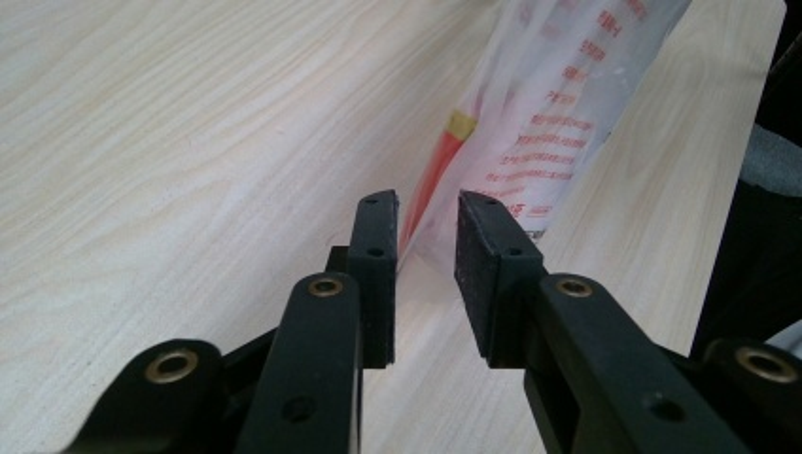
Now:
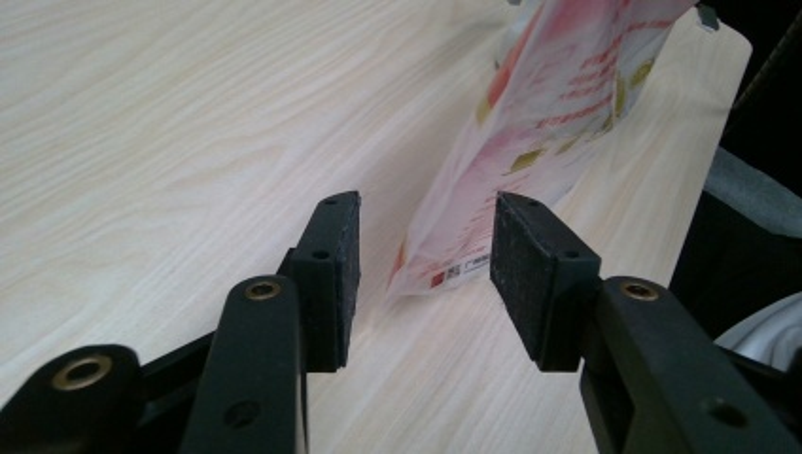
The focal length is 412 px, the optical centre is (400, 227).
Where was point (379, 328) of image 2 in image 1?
hidden
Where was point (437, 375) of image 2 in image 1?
out of view
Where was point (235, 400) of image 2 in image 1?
on the gripper
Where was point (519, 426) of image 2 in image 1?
out of view
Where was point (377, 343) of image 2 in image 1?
hidden
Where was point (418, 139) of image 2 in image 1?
[398, 156]
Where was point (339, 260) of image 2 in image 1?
on the gripper
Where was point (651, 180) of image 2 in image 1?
[679, 179]
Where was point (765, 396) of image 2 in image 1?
on the gripper
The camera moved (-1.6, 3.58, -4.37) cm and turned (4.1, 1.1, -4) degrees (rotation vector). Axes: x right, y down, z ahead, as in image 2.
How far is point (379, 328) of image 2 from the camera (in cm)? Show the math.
Match in image 1: hidden, so can't triangulate
Estimated depth ≈ 20.4 cm
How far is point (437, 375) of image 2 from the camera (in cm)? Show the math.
Match in image 1: out of view, so can't triangulate
Estimated depth ≈ 19.9 cm
